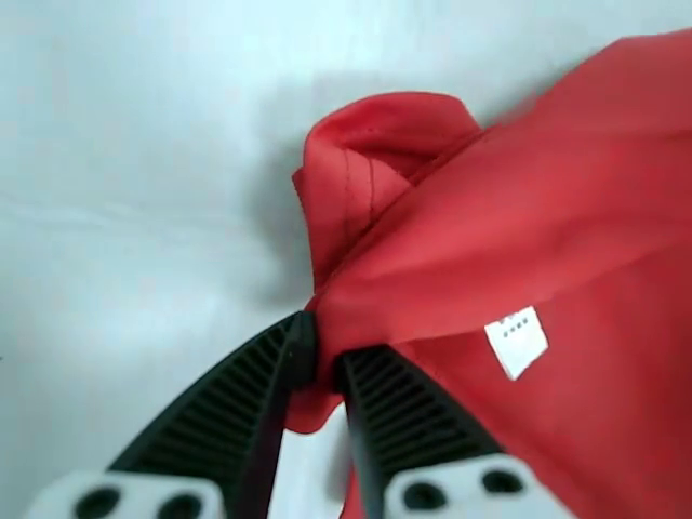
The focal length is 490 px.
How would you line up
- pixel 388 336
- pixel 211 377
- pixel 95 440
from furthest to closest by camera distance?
pixel 95 440
pixel 388 336
pixel 211 377

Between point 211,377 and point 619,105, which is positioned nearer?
point 211,377

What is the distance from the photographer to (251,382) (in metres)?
0.103

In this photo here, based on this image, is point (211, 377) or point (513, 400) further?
point (513, 400)

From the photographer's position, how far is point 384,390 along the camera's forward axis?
0.338 ft

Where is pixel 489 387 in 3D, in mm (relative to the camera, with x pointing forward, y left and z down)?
(159, -46, 41)

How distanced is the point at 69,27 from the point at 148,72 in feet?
0.090

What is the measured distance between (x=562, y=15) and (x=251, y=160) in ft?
0.322

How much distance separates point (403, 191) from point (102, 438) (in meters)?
0.134

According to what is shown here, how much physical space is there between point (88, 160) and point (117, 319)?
5.2 centimetres

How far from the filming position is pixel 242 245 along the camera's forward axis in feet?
0.509

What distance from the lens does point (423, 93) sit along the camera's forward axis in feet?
0.451

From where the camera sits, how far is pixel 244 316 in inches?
6.27

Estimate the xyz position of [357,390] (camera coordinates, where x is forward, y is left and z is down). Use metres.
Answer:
(0.105, -0.002, 0.028)

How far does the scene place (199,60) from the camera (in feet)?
0.478

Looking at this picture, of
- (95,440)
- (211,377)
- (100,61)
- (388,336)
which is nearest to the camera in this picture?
(211,377)

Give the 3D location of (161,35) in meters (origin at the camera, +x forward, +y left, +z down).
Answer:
(0.145, 0.055, -0.067)

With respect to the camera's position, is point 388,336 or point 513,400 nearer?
point 388,336

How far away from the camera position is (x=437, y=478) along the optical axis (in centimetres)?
7.6

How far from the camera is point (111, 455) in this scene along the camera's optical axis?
0.564 ft

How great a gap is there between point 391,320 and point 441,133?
5.6 cm

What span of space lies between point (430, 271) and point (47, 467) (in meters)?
0.154

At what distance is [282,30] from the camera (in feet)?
0.468
